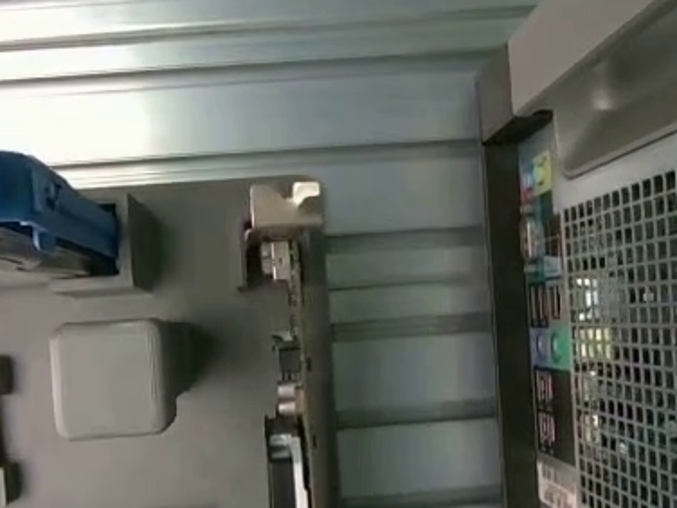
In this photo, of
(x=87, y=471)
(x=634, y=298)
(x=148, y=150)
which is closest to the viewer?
(x=634, y=298)

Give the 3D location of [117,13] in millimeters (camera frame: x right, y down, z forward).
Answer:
(-100, -108, 324)

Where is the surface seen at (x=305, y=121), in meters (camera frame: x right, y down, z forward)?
(-0.015, -0.059, 0.326)

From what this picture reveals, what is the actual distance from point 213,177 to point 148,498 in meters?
0.15

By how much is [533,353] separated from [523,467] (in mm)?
50

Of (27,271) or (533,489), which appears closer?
(27,271)

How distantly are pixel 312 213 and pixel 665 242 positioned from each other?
0.329 ft

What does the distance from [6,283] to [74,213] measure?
10.6cm

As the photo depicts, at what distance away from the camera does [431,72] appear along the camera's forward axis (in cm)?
33.2

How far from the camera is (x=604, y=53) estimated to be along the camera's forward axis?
0.704 ft

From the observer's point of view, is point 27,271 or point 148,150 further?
point 148,150

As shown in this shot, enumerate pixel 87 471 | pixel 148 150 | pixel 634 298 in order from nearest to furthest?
pixel 634 298 → pixel 87 471 → pixel 148 150

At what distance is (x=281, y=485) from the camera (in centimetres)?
23.3

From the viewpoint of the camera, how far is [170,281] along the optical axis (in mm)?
311

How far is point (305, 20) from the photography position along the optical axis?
12.99 inches

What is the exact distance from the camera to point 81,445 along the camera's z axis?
0.30 m

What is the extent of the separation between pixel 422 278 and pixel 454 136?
65 mm

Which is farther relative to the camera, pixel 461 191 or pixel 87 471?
pixel 461 191

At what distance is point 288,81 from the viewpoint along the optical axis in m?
0.33

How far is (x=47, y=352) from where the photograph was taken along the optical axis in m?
0.30

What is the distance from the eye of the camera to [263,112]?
0.33 metres

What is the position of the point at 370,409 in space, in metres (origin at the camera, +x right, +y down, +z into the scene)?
(0.014, 0.071, 0.318)

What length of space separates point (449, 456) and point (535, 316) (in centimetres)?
7.4
